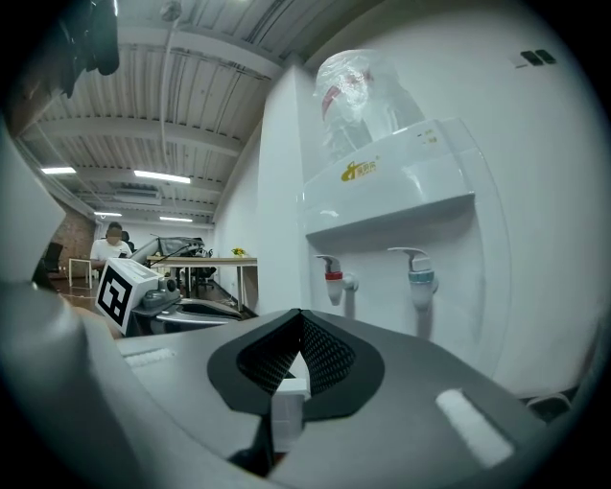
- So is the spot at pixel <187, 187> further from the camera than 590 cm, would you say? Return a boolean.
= false
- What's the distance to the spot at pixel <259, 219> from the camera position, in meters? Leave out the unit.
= 0.966
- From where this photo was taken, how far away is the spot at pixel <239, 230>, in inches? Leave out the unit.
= 86.2
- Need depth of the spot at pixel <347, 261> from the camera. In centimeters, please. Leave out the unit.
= 23.8
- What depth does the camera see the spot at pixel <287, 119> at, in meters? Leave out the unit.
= 0.754
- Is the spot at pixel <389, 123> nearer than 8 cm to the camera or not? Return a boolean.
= false
